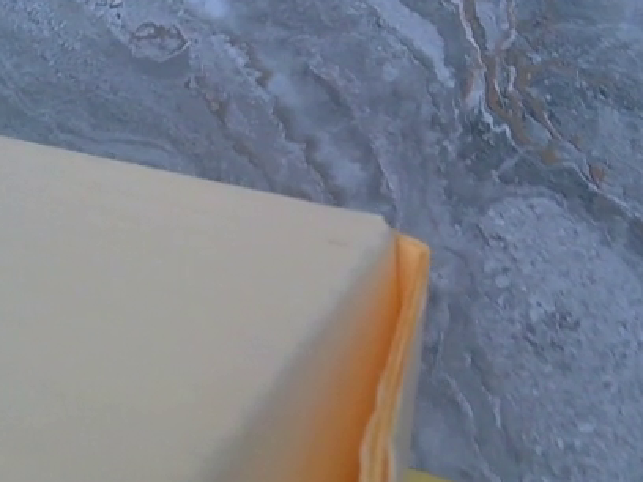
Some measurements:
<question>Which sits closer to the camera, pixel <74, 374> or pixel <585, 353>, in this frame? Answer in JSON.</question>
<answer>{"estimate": "pixel <74, 374>"}</answer>
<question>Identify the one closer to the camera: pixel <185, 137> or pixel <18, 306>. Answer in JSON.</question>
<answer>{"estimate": "pixel <18, 306>"}</answer>
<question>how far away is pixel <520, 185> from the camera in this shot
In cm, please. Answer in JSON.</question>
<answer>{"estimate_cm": 19.0}</answer>
